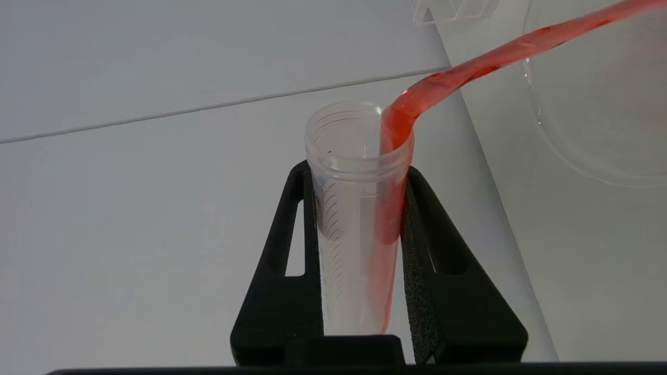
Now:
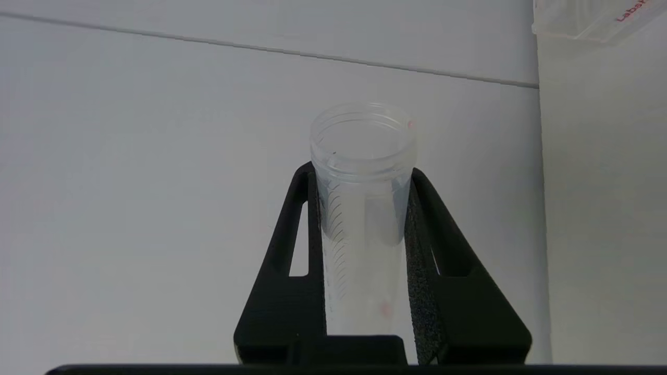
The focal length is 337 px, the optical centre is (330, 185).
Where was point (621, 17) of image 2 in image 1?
out of view
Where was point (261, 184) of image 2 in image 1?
[222, 234]
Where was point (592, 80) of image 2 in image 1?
[487, 50]
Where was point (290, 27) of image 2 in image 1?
[211, 83]
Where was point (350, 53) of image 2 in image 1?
[272, 89]
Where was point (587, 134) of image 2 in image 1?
[499, 97]
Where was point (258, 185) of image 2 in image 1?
[220, 235]
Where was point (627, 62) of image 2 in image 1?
[504, 27]
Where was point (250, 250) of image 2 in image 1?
[228, 299]
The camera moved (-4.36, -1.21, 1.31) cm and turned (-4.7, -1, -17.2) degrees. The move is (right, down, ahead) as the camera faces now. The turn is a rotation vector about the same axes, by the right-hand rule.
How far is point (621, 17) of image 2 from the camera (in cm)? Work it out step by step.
Same point in image 1: out of view, so can't triangulate
Estimated depth ≈ 25.3 cm
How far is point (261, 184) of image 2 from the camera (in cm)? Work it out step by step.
Same point in image 1: (222, 234)
Lens distortion: small
With the camera's turn undone = (222, 234) rotated by (4.7, 1, 17.2) degrees = (223, 173)
Disparity in x = 223 − 261 = -38 px
Pixels from centre = 223 − 330 = -107 px
Depth = (focal length × move right − pixels from centre × move ahead) / disparity = (337 × (-4.36) − (-107) × 1.31) / (-38) = (-1469.32 − (-140.17)) / (-38) = -1329.15 / (-38) = 35.0 cm
